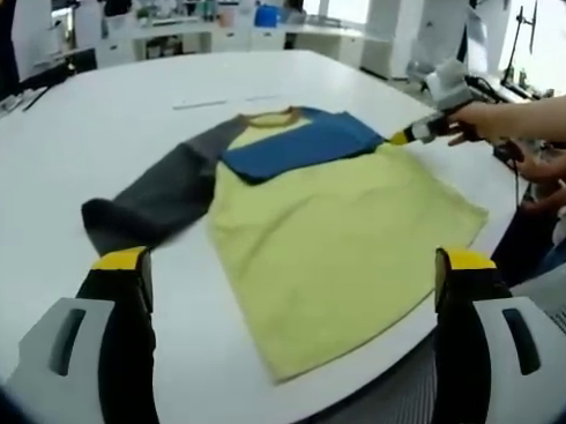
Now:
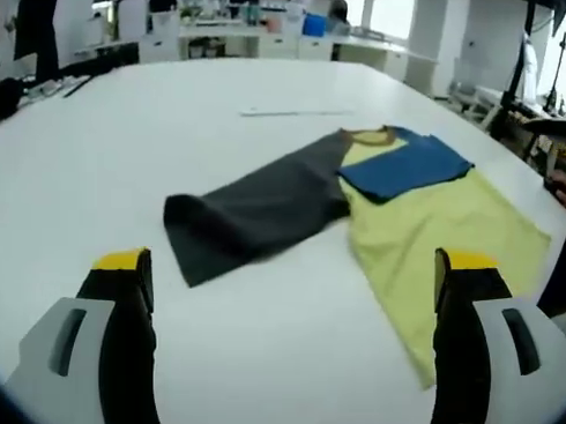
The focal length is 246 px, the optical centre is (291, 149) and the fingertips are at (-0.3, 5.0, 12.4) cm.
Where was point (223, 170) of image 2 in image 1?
[142, 164]
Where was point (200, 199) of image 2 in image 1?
[110, 200]
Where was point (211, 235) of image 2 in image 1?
[129, 230]
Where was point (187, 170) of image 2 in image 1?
[116, 169]
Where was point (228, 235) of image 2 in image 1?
[139, 228]
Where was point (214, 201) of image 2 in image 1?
[122, 200]
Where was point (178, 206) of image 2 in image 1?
[93, 211]
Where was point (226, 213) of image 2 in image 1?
[133, 208]
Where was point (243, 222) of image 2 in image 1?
[148, 214]
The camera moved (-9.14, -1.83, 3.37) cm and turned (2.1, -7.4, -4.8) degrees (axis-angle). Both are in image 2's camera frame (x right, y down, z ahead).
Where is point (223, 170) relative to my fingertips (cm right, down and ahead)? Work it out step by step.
Match in image 1: (142, 164)
Lens distortion: too large to triangulate
Depth by eye ≈ 34.6 cm
Right of the camera ≈ -9.9 cm
Down from the camera ≈ 3.1 cm
Offset = (right, down, depth) − fingertips = (-9.9, 3.1, 34.6) − (-0.3, 5.0, 12.4) = (-9.6, -1.9, 22.2) cm
Would closing now pinch that exact spot? no
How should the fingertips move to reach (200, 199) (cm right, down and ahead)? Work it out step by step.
Match in image 1: (110, 200)
Lens distortion: too large to triangulate
Depth by eye ≈ 24.9 cm
Right of the camera ≈ -9.9 cm
Down from the camera ≈ 5.4 cm
Offset = (right, down, depth) − fingertips = (-9.9, 5.4, 24.9) − (-0.3, 5.0, 12.4) = (-9.6, 0.4, 12.5) cm
Would closing now pinch that exact spot? no
